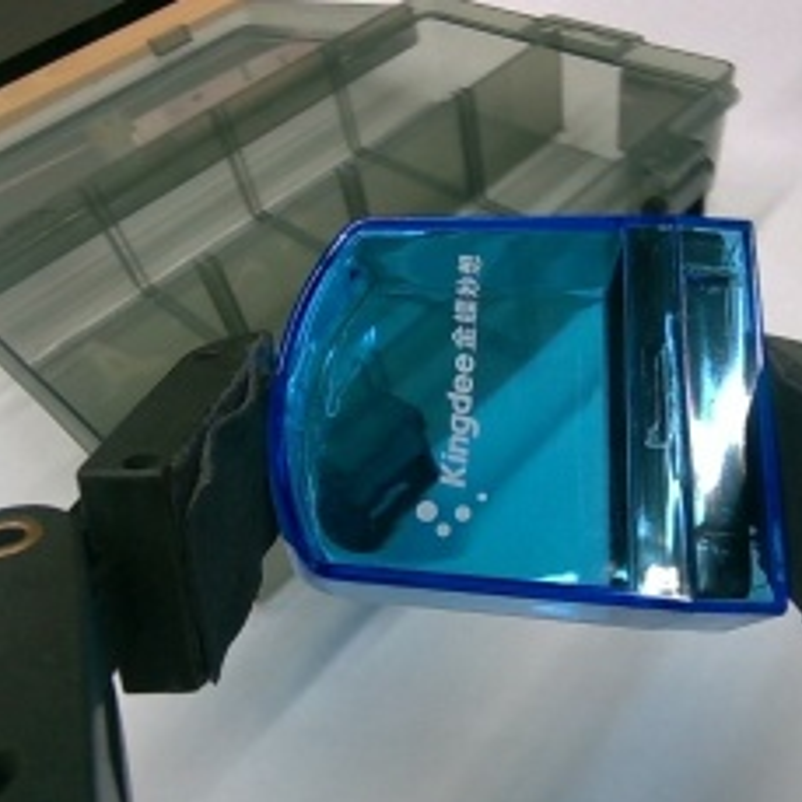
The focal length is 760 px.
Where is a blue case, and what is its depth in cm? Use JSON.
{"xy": [523, 418], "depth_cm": 9.5}
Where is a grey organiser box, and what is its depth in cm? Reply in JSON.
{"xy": [117, 236], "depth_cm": 23.7}
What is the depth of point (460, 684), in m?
0.156
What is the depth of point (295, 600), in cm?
17.3
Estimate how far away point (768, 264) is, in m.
0.227
